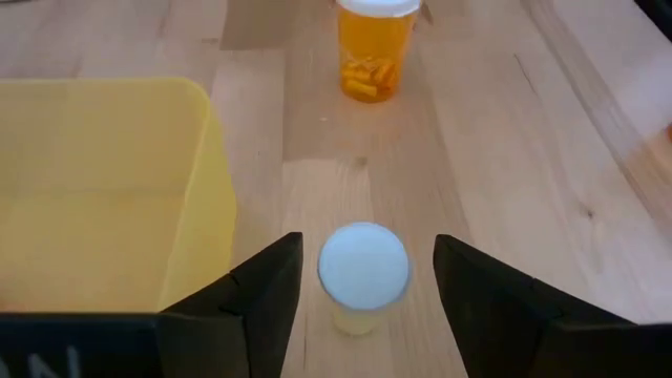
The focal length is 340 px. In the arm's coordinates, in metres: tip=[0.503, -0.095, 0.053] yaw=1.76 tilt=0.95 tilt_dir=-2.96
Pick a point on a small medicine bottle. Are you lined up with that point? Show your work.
Small medicine bottle: pixel (361, 270)
Spot straight below the gripper: (370, 251)
Gap right in the image ≈ -0.004 m
Gap up in the image ≈ -0.009 m
Image right, in the arm's axes = (cos(yaw), sin(yaw)) = (cos(1.76), sin(1.76)) = (-0.188, 0.982)
Image up, in the arm's axes = (-sin(yaw), cos(yaw)) = (-0.982, -0.188)
Move = gap right × image right + gap up × image up = -0.004 × (-0.188, 0.982) + (-0.009) × (-0.982, -0.188) = (0.010, -0.002) m
Target = tip + move = (0.503, -0.095) + (0.010, -0.002) = (0.513, -0.097) m
Length of the move = √(0.010² + (-0.002)²) = 0.010 m
Lined up (within 0.02 m)? 0.010 < 0.02, so yes
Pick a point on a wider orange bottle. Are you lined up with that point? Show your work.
Wider orange bottle: pixel (379, 47)
Spot straight below the gripper: (370, 251)
Gap right in the image ≈ 0.011 m
Gap up in the image ≈ 0.121 m
Image right, in the arm's axes = (cos(yaw), sin(yaw)) = (cos(1.76), sin(1.76)) = (-0.188, 0.982)
Image up, in the arm's axes = (-sin(yaw), cos(yaw)) = (-0.982, -0.188)
Move = gap right × image right + gap up × image up = 0.011 × (-0.188, 0.982) + 0.121 × (-0.982, -0.188) = (-0.121, -0.012) m
Target = tip + move = (0.503, -0.095) + (-0.121, -0.012) = (0.382, -0.107) m
Length of the move = √((-0.121)² + (-0.012)²) = 0.122 m
Lined up (within 0.02 m)? 0.122 ≥ 0.02, so no
